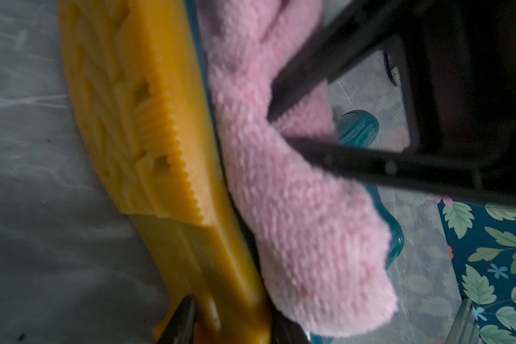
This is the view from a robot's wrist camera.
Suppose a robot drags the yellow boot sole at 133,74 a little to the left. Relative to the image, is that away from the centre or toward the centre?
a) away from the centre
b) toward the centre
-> a)
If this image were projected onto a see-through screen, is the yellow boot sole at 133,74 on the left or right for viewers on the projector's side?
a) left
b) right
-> a)
